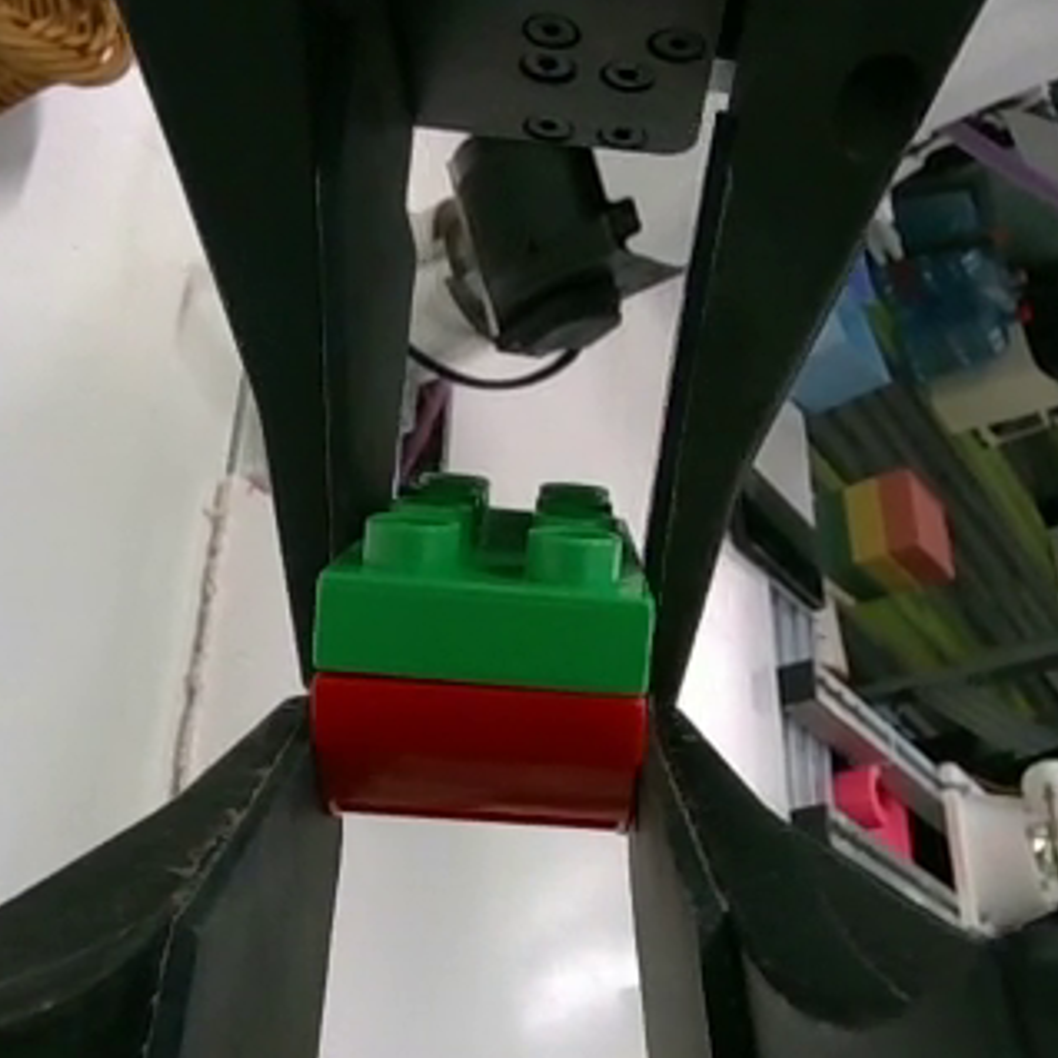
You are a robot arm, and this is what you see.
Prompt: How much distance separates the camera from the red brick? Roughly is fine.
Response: 5 in

